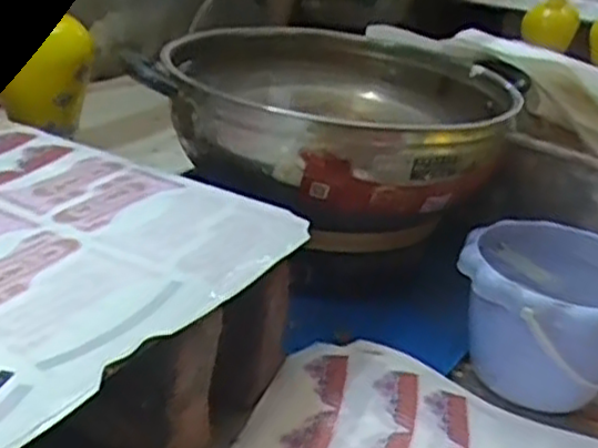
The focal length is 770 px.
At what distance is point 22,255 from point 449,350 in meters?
0.404

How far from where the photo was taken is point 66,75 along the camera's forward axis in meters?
0.753

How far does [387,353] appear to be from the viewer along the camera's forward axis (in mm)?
635

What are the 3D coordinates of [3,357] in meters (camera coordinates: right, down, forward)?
(-0.150, 0.068, 0.395)

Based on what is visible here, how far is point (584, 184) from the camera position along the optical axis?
818 millimetres

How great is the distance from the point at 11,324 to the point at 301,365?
0.865 feet

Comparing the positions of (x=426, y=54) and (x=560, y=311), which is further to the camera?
(x=426, y=54)

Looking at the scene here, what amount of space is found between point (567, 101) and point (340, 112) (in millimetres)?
250

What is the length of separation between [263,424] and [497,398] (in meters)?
0.206

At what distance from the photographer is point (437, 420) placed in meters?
0.576

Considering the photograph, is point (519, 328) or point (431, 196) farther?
point (431, 196)

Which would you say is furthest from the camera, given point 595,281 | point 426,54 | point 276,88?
point 276,88

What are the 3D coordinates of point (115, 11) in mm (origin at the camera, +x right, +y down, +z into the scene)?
(-292, -339, 1238)

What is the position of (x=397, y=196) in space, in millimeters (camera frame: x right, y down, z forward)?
(82, -22, 638)

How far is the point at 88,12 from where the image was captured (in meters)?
1.253

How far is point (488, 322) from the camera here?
23.63 inches

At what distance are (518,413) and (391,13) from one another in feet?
2.733

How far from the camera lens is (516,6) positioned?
2.003m

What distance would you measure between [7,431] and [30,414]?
0.014 meters

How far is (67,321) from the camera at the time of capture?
1.401 ft

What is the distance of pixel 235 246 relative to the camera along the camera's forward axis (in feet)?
1.703

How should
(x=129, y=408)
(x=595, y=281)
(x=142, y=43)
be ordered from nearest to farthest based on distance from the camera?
(x=129, y=408), (x=595, y=281), (x=142, y=43)

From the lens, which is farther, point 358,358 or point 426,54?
point 426,54
